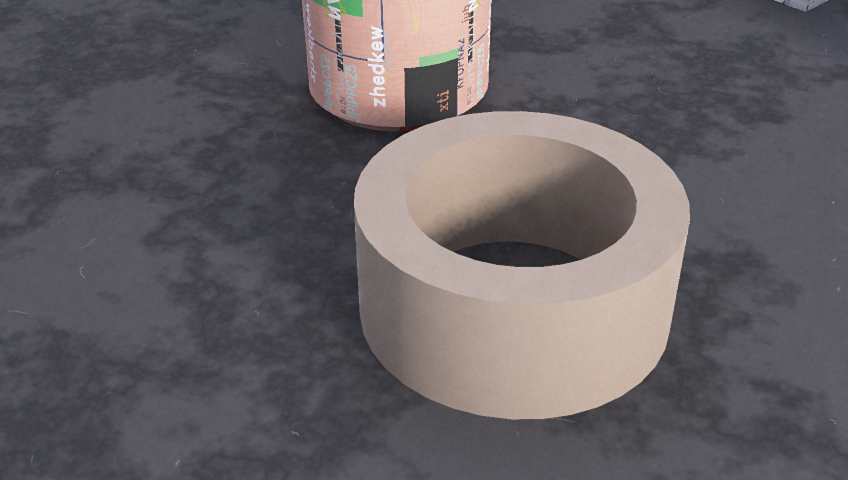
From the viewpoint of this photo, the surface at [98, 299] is 37.9 centimetres away.
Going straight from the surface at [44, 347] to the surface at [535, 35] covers 30.1 centimetres.
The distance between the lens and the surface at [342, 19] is 43.8 centimetres.
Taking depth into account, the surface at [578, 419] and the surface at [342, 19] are 20.1 centimetres apart.
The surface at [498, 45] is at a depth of 53.8 centimetres.
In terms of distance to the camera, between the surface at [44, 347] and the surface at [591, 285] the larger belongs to the surface at [44, 347].
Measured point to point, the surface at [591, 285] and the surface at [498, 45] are 25.5 centimetres apart.
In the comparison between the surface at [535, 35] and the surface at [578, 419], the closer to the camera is the surface at [578, 419].
